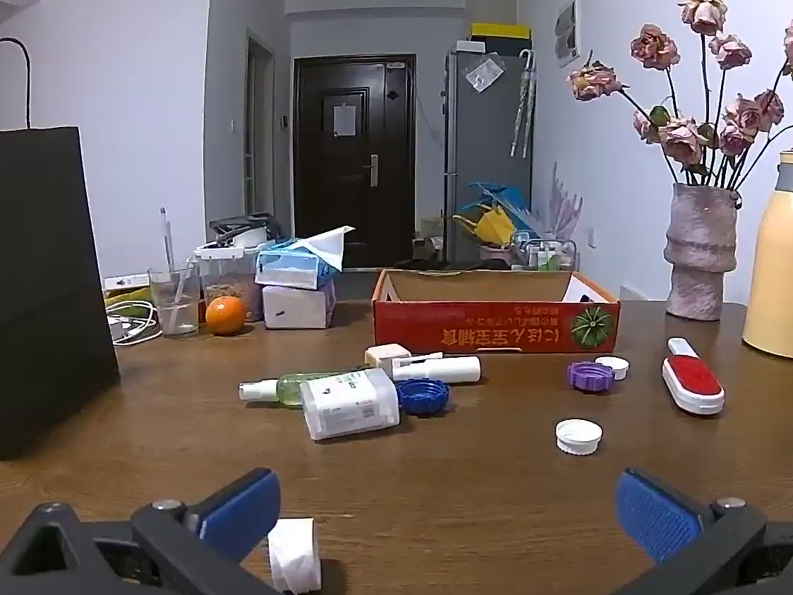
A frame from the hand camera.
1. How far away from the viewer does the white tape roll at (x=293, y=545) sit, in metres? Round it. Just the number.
0.27
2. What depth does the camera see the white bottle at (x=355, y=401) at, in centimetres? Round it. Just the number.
46
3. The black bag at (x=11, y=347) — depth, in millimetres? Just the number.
401
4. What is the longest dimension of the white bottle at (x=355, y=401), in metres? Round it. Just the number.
0.09
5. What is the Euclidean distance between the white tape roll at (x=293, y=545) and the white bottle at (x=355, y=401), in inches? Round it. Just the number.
8
